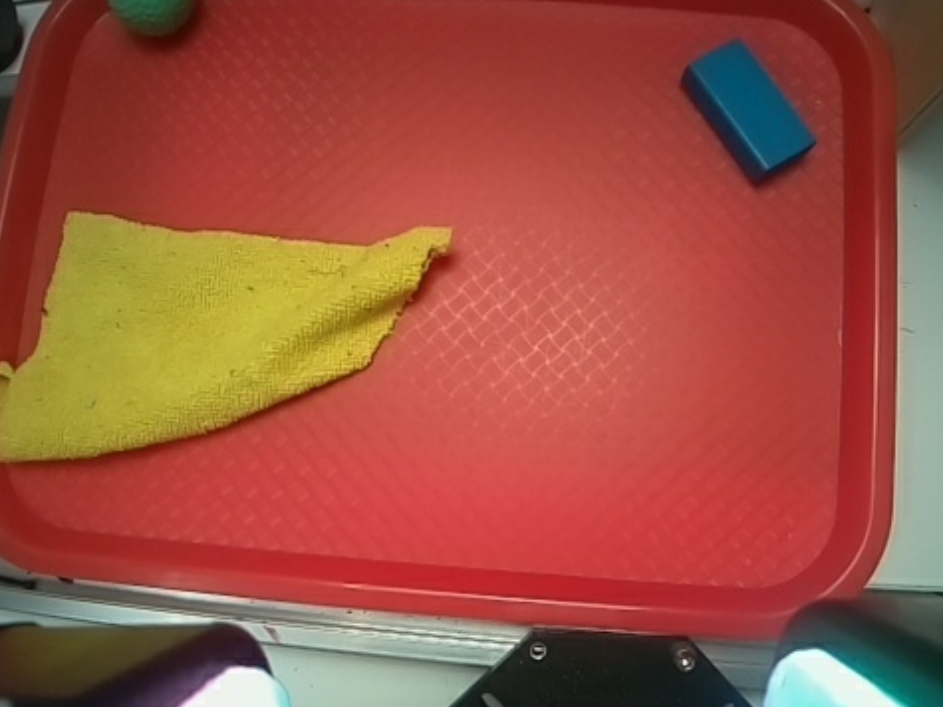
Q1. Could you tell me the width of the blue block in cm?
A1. 4.2cm.

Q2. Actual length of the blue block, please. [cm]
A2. 7.3cm.

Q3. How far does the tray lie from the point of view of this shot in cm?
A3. 31.4cm.

